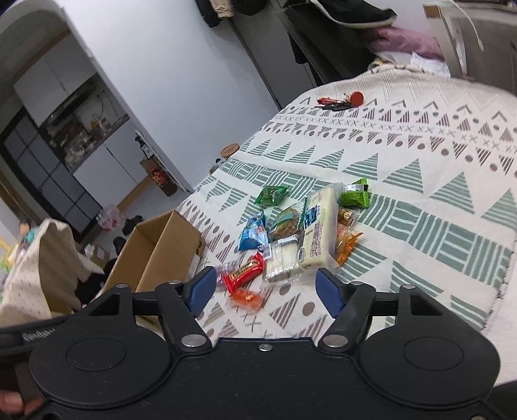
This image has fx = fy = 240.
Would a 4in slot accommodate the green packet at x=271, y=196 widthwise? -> Yep
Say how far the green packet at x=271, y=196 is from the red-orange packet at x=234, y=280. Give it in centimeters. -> It's about 17.2cm.
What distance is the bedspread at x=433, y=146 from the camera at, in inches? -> Maybe 13.0in.
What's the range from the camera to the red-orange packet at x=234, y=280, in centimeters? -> Maybe 34.0cm.
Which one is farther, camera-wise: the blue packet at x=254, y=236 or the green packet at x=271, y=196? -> The green packet, by depth.
